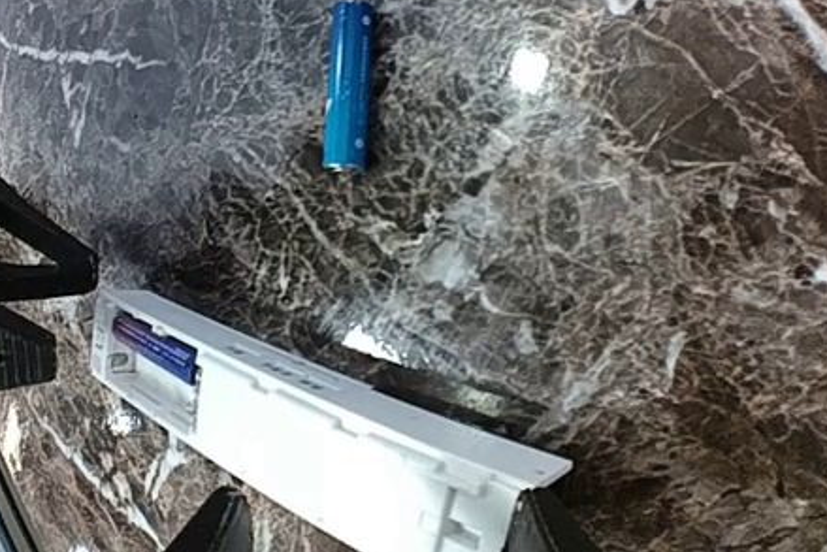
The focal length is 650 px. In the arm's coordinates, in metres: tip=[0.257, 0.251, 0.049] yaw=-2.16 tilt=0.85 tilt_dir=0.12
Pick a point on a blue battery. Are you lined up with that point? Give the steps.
Blue battery: at (347, 115)
Spot straight below the gripper: (443, 492)
Error right in the image ≈ -0.034 m
Error up in the image ≈ 0.078 m
Image right, in the arm's axes = (cos(yaw), sin(yaw)) = (cos(-2.16), sin(-2.16)) = (-0.556, -0.831)
Image up, in the arm's axes = (-sin(yaw), cos(yaw)) = (0.831, -0.556)
Move = error right × image right + error up × image up = -0.034 × (-0.556, -0.831) + 0.078 × (0.831, -0.556) = (0.084, -0.015) m
Target = tip + move = (0.257, 0.251) + (0.084, -0.015) = (0.341, 0.236) m
Distance to move = √(0.084² + (-0.015)²) = 0.085 m
Lined up (within 0.02 m)? 0.085 ≥ 0.02, so no
